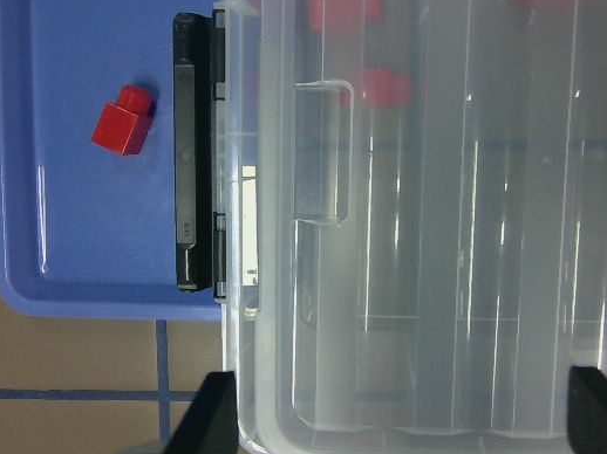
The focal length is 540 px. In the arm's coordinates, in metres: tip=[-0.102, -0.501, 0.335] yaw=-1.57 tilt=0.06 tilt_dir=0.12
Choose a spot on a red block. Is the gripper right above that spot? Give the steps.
Red block: pixel (123, 125)
Spot straight below the gripper: (376, 230)
Gap right in the image ≈ -0.210 m
Gap up in the image ≈ 0.096 m
Image right, in the arm's axes = (cos(yaw), sin(yaw)) = (cos(-1.57), sin(-1.57)) = (0.001, -1.000)
Image up, in the arm's axes = (-sin(yaw), cos(yaw)) = (1.000, 0.001)
Move = gap right × image right + gap up × image up = -0.210 × (0.001, -1.000) + 0.096 × (1.000, 0.001) = (0.096, 0.210) m
Target = tip + move = (-0.102, -0.501) + (0.096, 0.210) = (-0.006, -0.291) m
Length of the move = √(0.096² + 0.210²) = 0.231 m
Lined up (within 0.02 m)? 0.231 ≥ 0.02, so no
